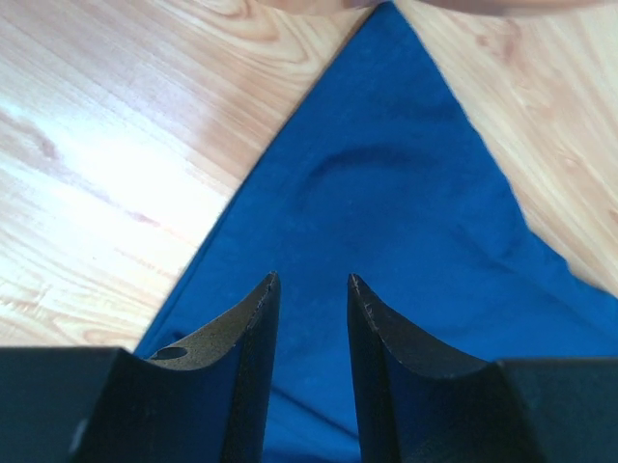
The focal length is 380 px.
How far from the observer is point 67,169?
0.196 metres

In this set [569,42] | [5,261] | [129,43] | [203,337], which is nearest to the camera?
[203,337]

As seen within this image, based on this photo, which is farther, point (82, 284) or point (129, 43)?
point (82, 284)

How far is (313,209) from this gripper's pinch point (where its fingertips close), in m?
0.094

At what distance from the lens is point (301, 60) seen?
204 millimetres

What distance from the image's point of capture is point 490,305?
30.1 centimetres

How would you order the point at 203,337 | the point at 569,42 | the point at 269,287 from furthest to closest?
the point at 569,42
the point at 269,287
the point at 203,337

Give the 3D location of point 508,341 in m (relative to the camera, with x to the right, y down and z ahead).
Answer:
(0.168, 0.094, 0.326)

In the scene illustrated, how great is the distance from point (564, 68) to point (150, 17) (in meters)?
0.252

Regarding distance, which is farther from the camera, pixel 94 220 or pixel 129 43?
pixel 94 220

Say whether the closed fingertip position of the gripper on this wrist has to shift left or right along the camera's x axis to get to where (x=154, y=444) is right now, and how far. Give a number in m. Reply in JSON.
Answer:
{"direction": "left", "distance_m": 0.017}

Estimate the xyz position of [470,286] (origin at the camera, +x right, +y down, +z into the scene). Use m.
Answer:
(0.120, 0.041, 0.289)

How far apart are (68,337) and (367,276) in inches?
7.63

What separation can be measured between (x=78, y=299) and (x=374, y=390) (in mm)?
208

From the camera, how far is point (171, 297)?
0.768 feet

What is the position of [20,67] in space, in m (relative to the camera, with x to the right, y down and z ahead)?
(-0.139, -0.079, 0.176)

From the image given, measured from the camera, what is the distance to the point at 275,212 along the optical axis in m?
0.231

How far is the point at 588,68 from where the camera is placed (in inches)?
9.79

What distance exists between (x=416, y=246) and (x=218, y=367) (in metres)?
0.220

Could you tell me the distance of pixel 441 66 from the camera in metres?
0.224

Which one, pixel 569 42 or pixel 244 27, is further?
pixel 569 42

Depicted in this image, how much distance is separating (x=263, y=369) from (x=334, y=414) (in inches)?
9.11

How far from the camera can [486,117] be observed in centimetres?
24.3

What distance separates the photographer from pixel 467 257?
0.278 metres

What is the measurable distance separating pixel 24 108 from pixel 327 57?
15.5cm

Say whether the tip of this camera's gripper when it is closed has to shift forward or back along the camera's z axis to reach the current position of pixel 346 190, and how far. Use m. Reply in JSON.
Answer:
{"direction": "forward", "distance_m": 0.088}

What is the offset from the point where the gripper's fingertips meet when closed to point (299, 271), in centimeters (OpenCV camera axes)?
(-0.9, 0.4, 10.0)
